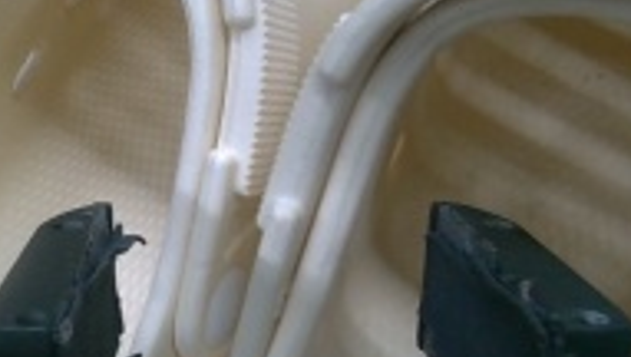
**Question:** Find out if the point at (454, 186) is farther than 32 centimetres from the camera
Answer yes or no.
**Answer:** no

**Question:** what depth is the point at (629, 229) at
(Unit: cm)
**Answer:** The distance between the lens and the point at (629, 229) is 18.4 centimetres.

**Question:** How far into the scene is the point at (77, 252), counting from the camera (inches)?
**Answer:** Relative to the camera, the point at (77, 252) sits at a depth of 3.3 inches.

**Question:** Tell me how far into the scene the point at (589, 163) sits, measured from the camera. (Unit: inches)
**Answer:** The range from the camera to the point at (589, 163) is 7.7 inches.

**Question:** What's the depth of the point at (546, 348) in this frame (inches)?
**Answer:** In camera coordinates, the point at (546, 348) has a depth of 2.9 inches.

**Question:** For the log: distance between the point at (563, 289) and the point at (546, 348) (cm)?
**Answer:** The distance from the point at (563, 289) to the point at (546, 348) is 0.9 centimetres.

